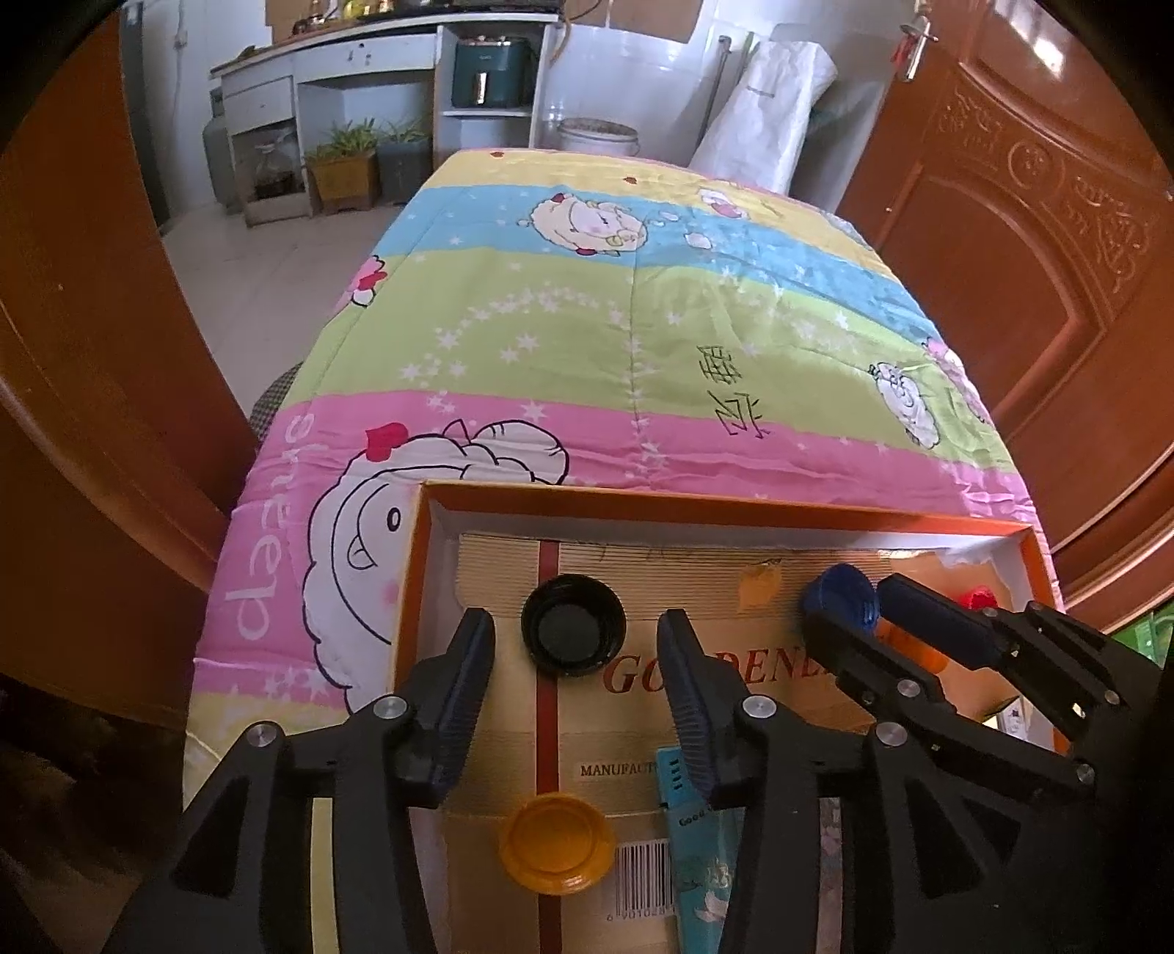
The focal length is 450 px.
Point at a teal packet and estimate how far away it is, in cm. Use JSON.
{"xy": [698, 830], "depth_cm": 9.7}
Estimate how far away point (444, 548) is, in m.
0.13
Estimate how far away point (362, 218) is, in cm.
122.7
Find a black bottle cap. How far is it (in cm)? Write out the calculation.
Position in the image: (574, 622)
Edge pixels: (521, 625), (626, 625)
Size in the image = 626 - 521 = 105 px
True size: about 3.1 cm
Distance = focal length * true size / size in the image = 450 * 3.1 / 105 = 13.3 cm
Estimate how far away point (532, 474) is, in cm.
16.5
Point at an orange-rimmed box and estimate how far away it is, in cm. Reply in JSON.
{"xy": [734, 508], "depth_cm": 13.4}
